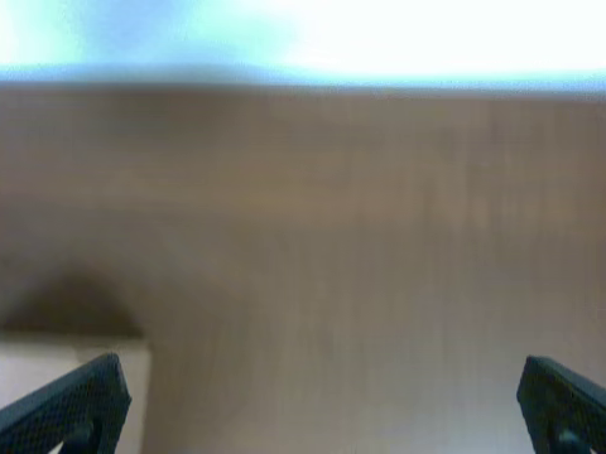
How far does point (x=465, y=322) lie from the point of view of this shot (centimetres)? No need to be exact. 36
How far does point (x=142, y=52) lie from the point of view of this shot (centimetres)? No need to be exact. 42
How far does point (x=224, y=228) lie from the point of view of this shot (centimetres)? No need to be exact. 42
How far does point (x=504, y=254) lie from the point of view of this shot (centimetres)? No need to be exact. 37
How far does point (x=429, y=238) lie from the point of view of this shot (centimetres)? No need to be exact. 38
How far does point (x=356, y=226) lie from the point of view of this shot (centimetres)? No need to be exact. 40
